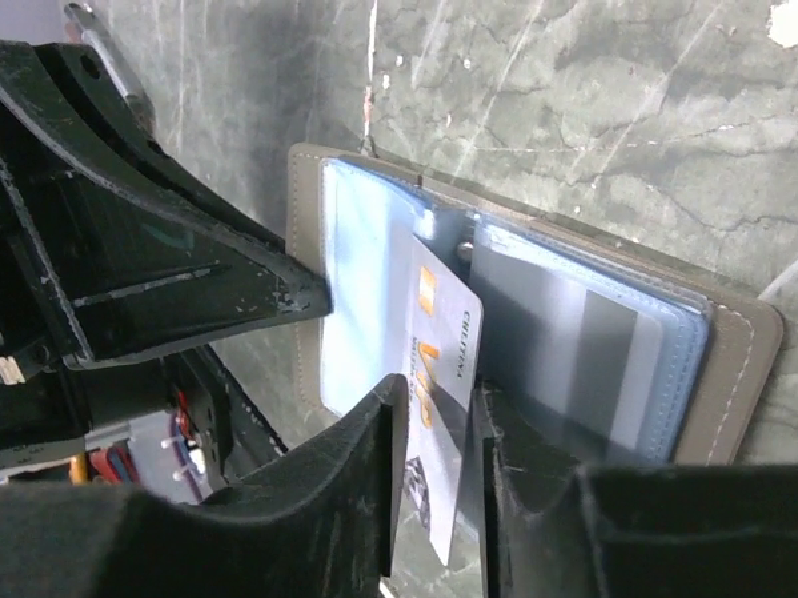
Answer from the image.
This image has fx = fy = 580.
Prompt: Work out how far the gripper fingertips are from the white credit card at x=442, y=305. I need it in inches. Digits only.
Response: 0.9

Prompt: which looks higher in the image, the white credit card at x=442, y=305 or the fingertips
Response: the white credit card at x=442, y=305

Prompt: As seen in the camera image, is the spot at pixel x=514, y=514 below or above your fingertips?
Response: below

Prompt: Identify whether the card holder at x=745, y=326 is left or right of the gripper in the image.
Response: right

